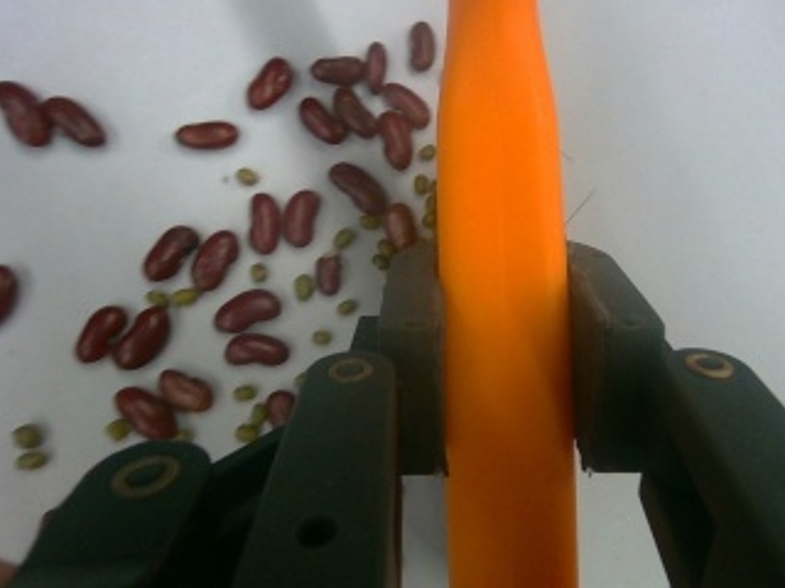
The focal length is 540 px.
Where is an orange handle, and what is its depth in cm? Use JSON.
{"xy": [499, 226], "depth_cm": 7.7}
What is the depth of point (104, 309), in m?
0.127
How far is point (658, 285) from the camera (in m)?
0.172
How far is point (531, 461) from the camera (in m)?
0.081
